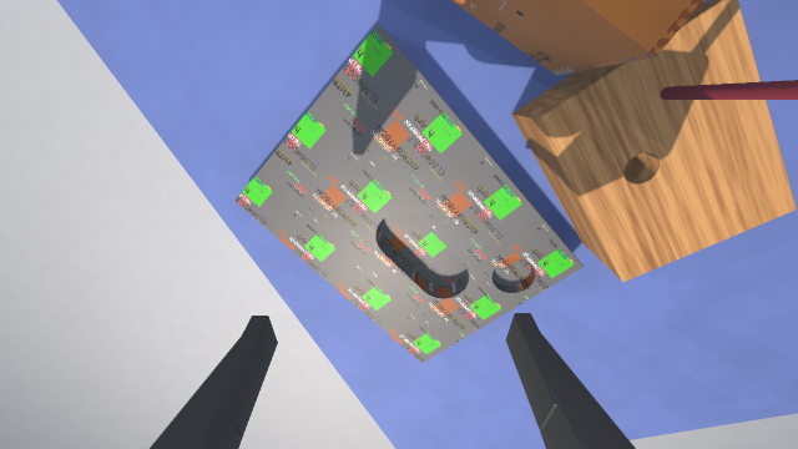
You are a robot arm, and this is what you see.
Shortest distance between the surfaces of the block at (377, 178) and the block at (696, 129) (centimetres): 1
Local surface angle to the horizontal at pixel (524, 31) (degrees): 90
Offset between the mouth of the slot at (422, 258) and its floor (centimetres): 2
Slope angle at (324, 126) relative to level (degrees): 0
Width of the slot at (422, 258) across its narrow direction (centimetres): 4
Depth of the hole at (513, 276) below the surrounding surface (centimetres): 1
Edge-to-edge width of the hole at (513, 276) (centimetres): 3
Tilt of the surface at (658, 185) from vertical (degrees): 90
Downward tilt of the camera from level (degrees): 66
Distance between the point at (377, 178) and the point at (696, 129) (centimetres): 17
